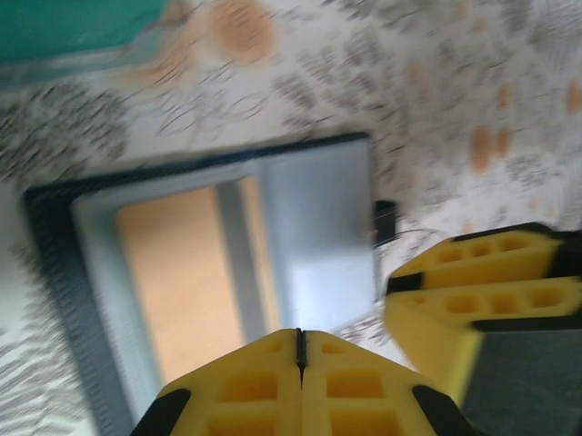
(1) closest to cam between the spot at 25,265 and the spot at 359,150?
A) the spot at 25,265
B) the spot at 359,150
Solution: A
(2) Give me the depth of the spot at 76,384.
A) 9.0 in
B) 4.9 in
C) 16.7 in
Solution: B
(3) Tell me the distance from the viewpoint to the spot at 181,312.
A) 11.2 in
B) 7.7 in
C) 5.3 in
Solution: C
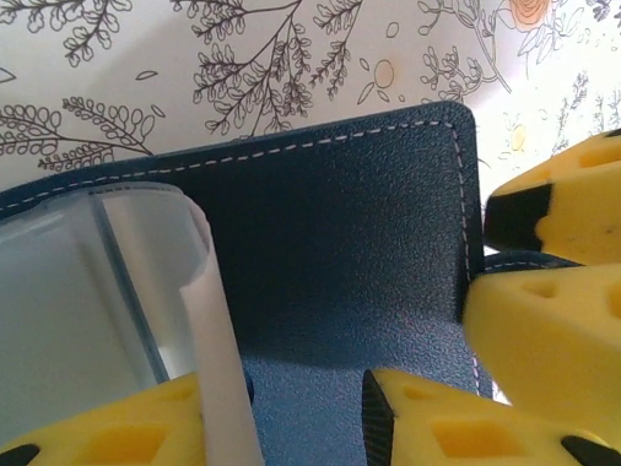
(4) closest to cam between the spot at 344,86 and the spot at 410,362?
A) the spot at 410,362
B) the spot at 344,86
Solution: A
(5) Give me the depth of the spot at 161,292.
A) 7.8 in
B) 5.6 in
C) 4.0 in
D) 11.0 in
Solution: C
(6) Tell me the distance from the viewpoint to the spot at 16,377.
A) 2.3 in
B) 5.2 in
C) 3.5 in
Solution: C
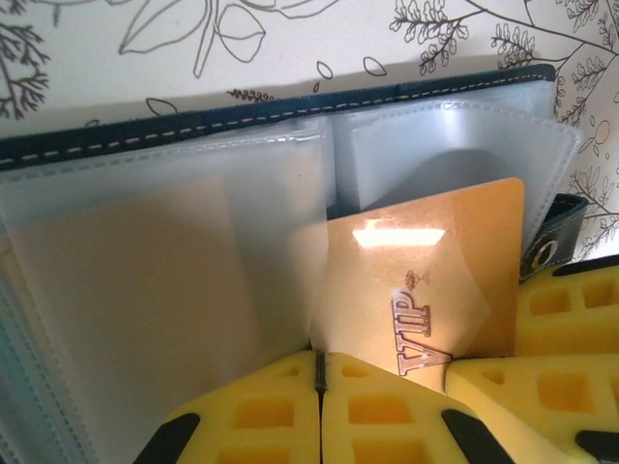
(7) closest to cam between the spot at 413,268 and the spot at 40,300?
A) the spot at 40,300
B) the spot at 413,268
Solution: A
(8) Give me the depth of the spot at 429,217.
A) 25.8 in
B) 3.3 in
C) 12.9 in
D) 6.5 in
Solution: B
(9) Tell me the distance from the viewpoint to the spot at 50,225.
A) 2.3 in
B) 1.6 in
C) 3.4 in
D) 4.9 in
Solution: A
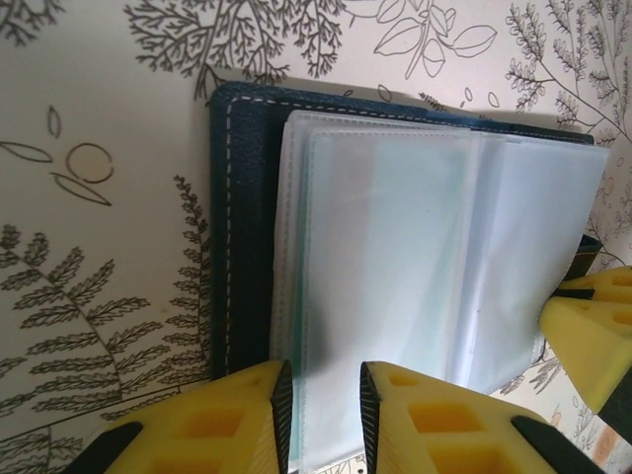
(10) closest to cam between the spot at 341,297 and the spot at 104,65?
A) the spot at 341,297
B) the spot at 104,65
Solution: B
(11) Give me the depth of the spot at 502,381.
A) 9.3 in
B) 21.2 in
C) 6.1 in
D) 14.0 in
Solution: C
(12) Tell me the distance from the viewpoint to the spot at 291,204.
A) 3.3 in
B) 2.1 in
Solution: A
